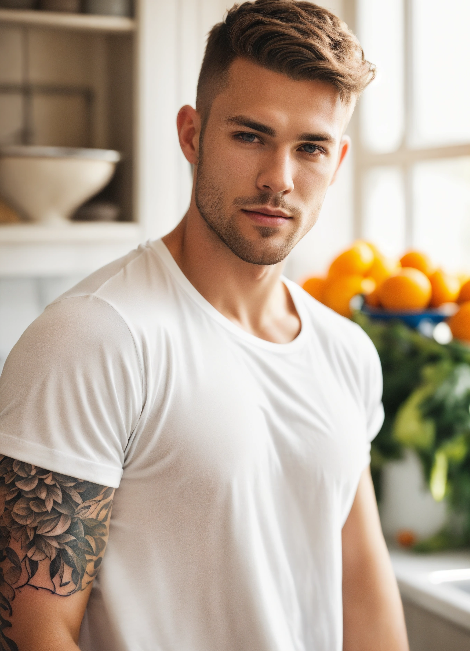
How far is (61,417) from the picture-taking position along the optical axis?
811mm

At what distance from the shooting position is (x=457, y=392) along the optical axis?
5.00 ft

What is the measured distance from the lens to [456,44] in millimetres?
2048

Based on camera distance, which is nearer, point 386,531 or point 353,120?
point 386,531

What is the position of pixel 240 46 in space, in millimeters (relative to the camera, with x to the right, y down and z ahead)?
(7, -336, 950)

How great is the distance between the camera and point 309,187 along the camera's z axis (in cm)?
98

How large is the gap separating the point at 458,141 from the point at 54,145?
1.04 metres

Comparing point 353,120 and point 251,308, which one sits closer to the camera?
point 251,308

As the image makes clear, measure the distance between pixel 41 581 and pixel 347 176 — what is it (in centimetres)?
167

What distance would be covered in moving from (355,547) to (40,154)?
112 centimetres

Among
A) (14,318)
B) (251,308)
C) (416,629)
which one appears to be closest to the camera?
(251,308)

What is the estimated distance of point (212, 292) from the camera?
1004 millimetres

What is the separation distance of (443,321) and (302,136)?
0.85 metres

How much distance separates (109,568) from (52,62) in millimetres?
1471

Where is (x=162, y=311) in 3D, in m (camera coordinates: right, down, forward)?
(-0.08, -0.02, 0.92)

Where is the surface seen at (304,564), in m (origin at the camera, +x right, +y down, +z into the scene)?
(0.09, 0.31, 1.01)

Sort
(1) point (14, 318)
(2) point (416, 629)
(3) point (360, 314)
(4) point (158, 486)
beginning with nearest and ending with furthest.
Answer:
1. (4) point (158, 486)
2. (2) point (416, 629)
3. (3) point (360, 314)
4. (1) point (14, 318)

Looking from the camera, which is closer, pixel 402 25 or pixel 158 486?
pixel 158 486

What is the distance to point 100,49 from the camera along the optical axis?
2.02 meters

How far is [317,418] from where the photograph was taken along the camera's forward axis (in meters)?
1.01

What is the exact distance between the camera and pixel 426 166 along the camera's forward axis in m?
2.13

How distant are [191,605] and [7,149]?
1193mm

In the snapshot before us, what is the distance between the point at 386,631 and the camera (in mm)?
1094
